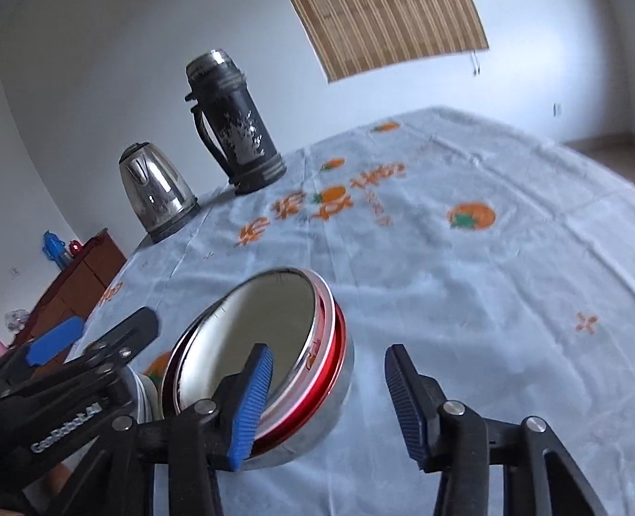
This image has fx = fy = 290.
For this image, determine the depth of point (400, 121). 0.679 meters.
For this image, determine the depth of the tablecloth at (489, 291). 0.192 meters.
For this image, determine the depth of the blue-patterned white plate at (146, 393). 0.186 meters.
